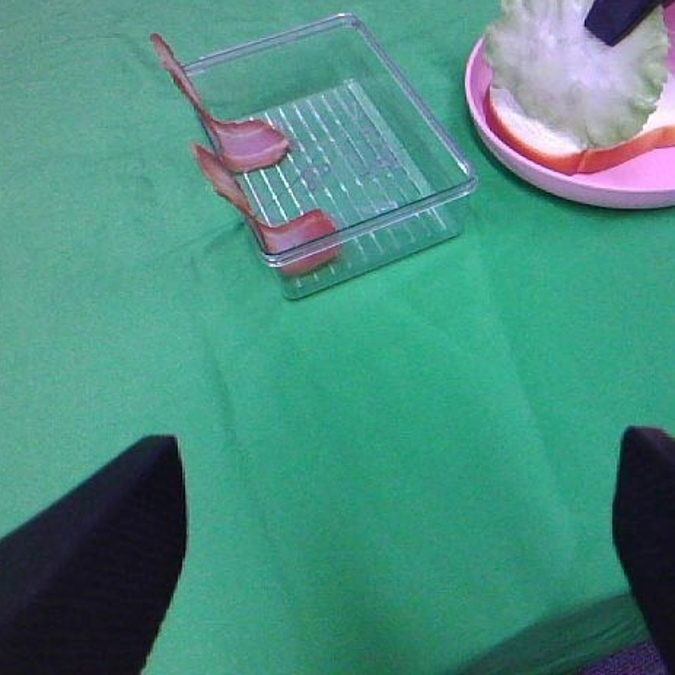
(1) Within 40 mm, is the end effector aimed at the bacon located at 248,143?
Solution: No
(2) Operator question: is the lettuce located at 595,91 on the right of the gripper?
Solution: Yes
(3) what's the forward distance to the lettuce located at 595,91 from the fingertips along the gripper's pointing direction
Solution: 35.6 cm from the fingertips.
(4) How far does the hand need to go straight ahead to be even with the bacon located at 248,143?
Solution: Approx. 40.4 cm.
